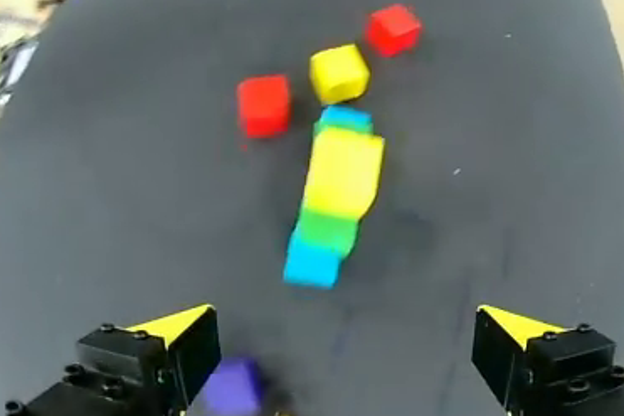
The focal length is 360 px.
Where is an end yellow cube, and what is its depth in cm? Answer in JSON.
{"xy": [345, 157], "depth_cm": 16.3}
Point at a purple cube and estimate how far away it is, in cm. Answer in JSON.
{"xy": [234, 388], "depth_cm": 17.6}
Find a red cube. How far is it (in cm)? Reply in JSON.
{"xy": [394, 29], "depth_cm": 26.5}
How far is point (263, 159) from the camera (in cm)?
24.9
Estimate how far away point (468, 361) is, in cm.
23.0
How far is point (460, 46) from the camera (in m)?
0.31
